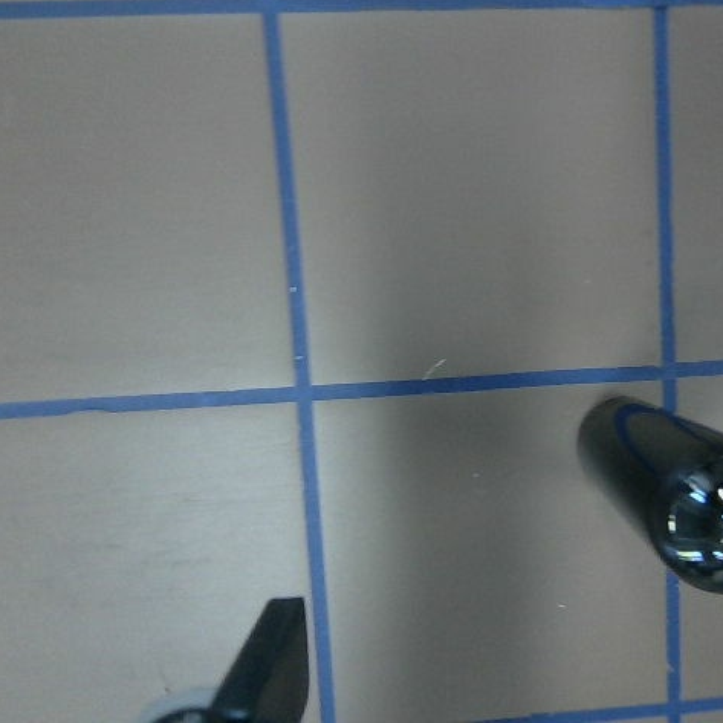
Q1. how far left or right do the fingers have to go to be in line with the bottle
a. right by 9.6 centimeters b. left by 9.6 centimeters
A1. a

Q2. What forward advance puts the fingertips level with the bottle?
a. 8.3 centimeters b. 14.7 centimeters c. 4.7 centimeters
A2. b

